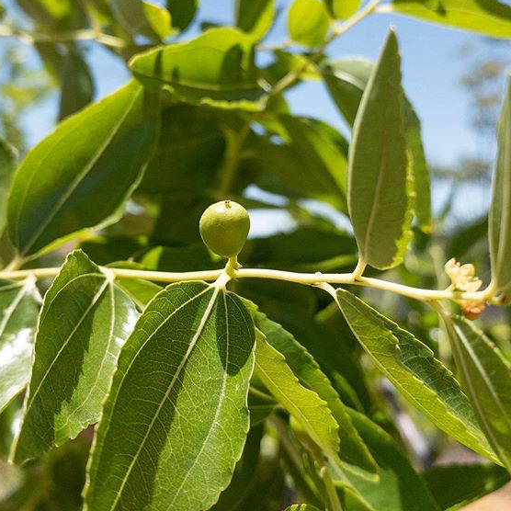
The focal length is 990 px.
Estimate the camera's range to the pale green stem at x=278, y=277.
A. 317mm B. 483mm C. 208mm
C.
If you measured from the camera, would the surface at x=82, y=362 or the surface at x=172, y=60 be closer?
A. the surface at x=82, y=362 B. the surface at x=172, y=60
A.
In this picture, how far from the camera is the shaded leaf at x=380, y=165?
A. 699mm B. 369mm C. 195mm
C.
